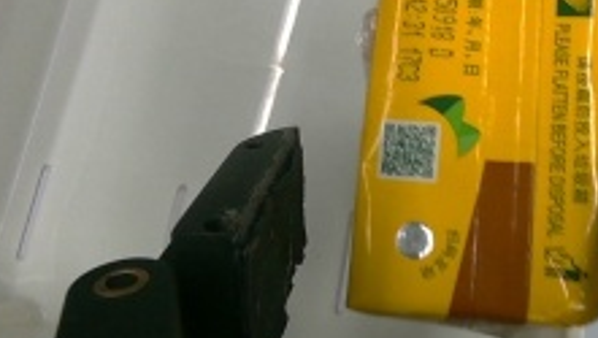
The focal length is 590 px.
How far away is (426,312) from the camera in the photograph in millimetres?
90

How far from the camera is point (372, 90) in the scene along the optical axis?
9.8cm

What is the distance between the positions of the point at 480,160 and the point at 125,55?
183mm

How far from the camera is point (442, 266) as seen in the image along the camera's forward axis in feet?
0.29

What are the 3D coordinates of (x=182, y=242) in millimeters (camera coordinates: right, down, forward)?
(-13, 9, 73)

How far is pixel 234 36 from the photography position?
0.23 metres

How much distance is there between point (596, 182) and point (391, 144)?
32 millimetres

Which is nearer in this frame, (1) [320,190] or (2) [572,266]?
(2) [572,266]

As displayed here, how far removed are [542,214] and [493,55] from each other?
1.08 inches

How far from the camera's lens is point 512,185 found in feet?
0.29

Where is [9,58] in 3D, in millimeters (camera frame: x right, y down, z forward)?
(-102, -40, 228)

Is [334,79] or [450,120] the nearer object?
[450,120]

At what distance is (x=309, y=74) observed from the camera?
21.8 cm

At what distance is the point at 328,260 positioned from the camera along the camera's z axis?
20.2 cm

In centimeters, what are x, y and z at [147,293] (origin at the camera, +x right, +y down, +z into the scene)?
(-1.6, 1.3, 6.9)

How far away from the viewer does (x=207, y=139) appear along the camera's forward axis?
0.734 feet

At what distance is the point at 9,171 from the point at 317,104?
0.12m

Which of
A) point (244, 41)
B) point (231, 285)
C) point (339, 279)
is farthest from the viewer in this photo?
point (244, 41)

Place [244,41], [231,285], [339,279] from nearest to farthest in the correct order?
[231,285]
[339,279]
[244,41]

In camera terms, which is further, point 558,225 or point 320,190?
point 320,190

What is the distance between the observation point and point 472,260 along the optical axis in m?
0.09

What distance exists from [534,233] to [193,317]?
51 millimetres
